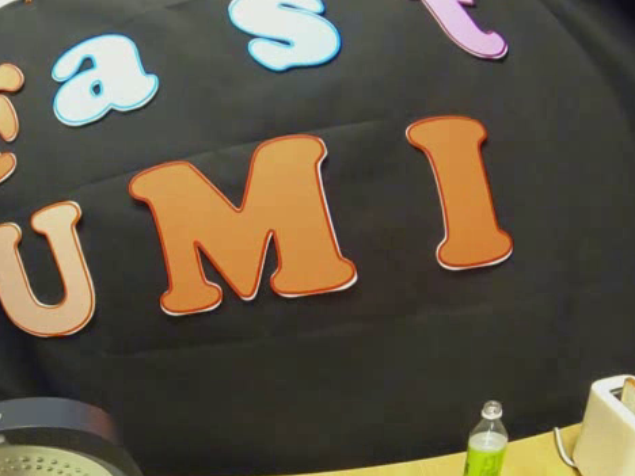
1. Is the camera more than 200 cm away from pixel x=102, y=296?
nope
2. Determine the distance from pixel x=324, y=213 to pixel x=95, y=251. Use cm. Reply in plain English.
I get 46 cm.
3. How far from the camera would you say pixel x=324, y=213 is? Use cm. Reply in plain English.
It's 78 cm away.
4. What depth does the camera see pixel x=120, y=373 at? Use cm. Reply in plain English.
81 cm.
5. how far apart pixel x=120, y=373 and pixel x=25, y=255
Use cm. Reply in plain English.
Estimated: 38 cm.
